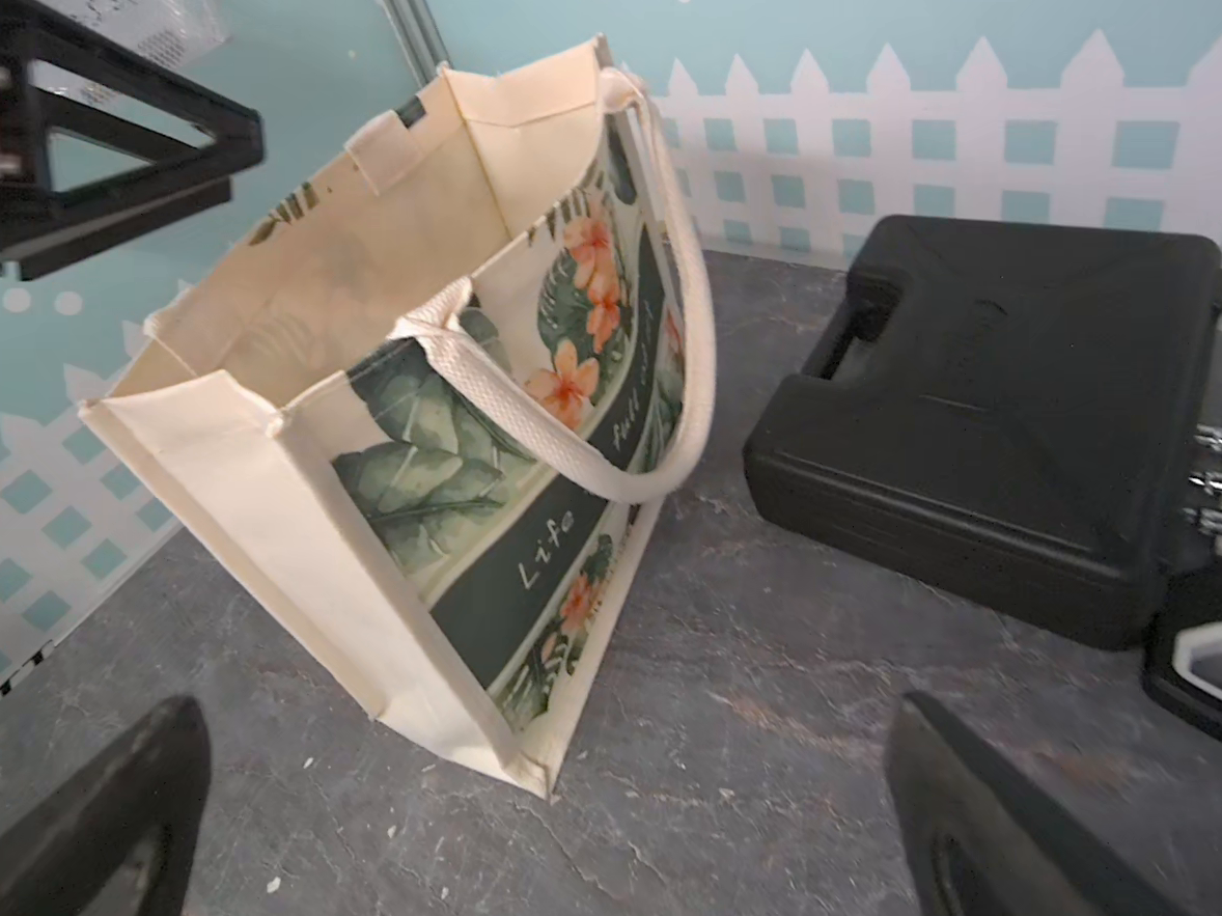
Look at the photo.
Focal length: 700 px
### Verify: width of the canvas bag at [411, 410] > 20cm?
yes

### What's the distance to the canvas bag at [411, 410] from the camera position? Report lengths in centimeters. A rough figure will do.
around 27cm

